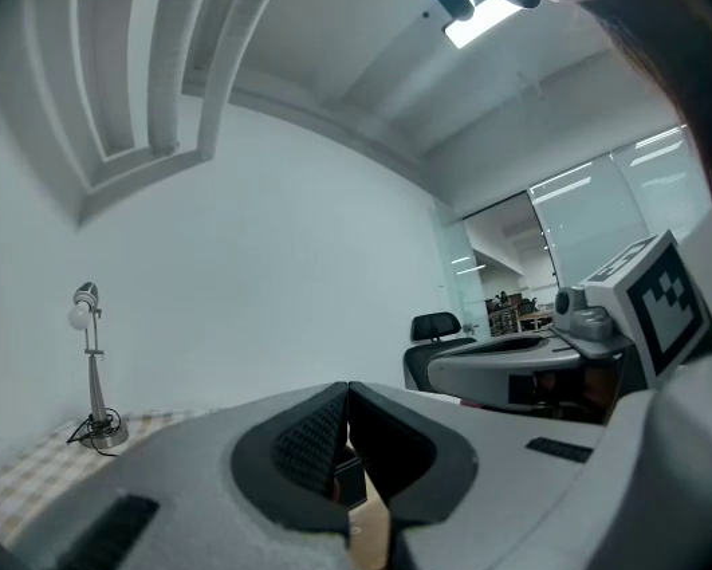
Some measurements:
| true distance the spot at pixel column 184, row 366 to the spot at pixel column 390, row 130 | 3.06 meters |
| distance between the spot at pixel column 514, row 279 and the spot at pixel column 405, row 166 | 4.75 meters |
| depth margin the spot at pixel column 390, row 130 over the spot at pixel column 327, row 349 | 1.32 meters |
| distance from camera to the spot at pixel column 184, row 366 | 0.55 meters |
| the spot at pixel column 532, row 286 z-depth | 4.70 meters |
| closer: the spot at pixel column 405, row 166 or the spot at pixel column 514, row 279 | the spot at pixel column 405, row 166 |
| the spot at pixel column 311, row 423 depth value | 0.07 meters |
